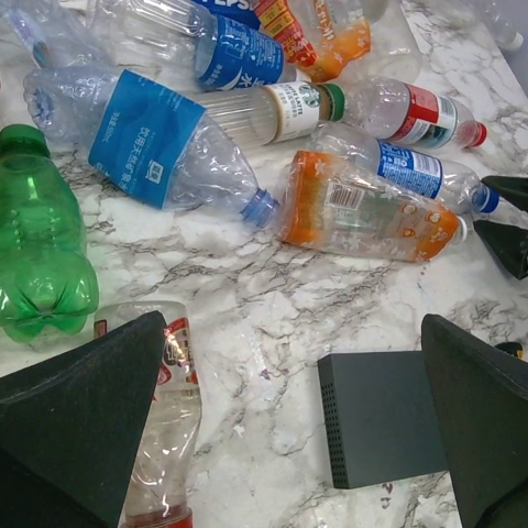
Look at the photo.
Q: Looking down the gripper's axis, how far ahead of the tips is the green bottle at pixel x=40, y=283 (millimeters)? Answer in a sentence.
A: The forward offset of the green bottle at pixel x=40, y=283 from the gripper's fingertips along the gripper's axis is 67 mm.
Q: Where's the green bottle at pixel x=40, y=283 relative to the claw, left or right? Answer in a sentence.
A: The green bottle at pixel x=40, y=283 lies to the gripper's left.
